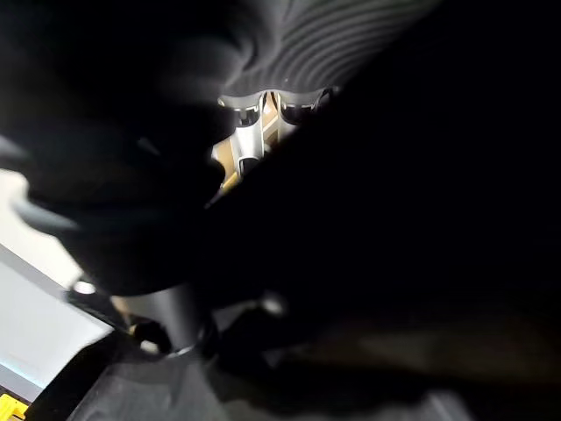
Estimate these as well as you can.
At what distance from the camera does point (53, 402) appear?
12.1cm.
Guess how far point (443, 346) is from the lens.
6.2cm.
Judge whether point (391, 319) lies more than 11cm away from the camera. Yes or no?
No.
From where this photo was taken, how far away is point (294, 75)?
6.7cm.
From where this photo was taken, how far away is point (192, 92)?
6.5cm.
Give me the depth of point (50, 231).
4.0cm.
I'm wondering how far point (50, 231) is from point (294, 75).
6.1cm.
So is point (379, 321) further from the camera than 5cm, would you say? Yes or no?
Yes.
